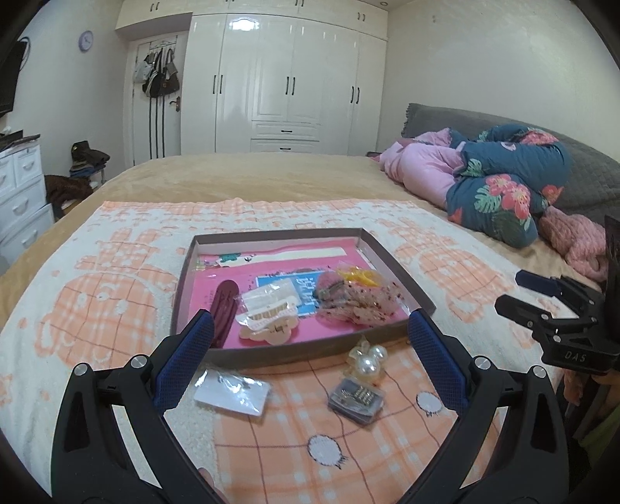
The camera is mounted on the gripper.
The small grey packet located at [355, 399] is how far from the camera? 6.9 inches
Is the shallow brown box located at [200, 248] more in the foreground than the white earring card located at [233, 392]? No
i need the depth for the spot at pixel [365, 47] 83.9 inches
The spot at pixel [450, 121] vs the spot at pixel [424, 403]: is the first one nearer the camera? No
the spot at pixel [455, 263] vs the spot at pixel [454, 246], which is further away The spot at pixel [454, 246]
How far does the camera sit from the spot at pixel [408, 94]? 82.5 inches
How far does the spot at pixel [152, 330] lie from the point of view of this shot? 8.9 inches
